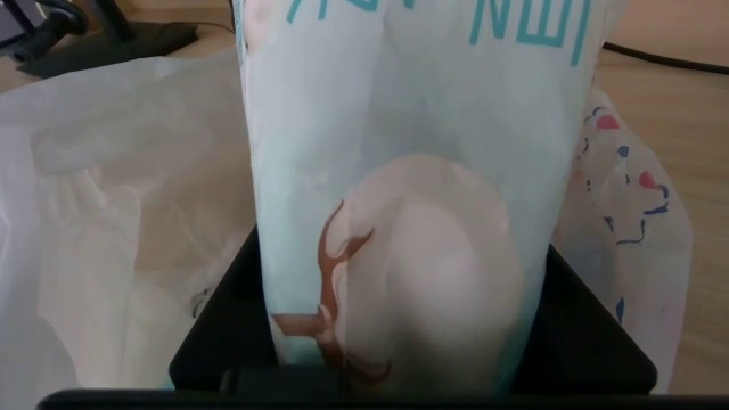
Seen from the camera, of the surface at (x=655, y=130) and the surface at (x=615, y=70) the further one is the surface at (x=615, y=70).
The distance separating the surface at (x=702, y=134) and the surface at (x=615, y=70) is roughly 0.093 m.
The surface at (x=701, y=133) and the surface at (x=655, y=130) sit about 0.024 m from each other.
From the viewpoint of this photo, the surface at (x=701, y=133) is 0.239 m away.
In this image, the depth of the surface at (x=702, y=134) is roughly 0.238 m.
